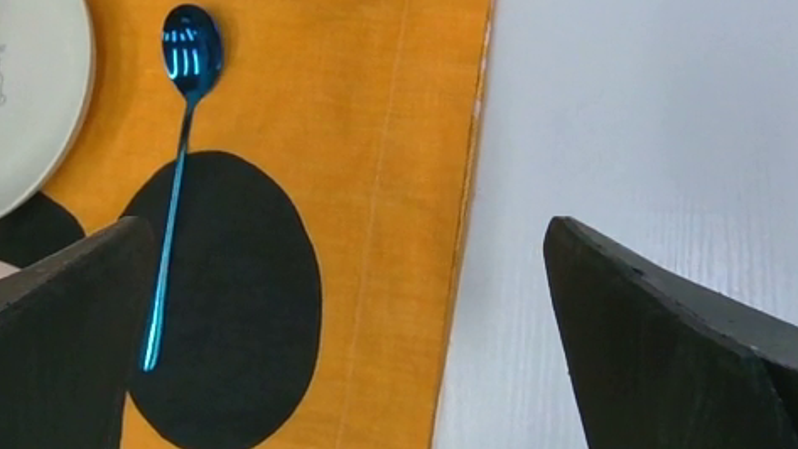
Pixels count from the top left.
Operator: What's the camera's distance to the placemat @ (397, 100)? Reply in plain English.
Robot: That's 35.9cm.
Operator: How far does the placemat @ (397, 100) sit to either side of the jaws? Reply in plain English.
Robot: Close to 2.3cm to the right.
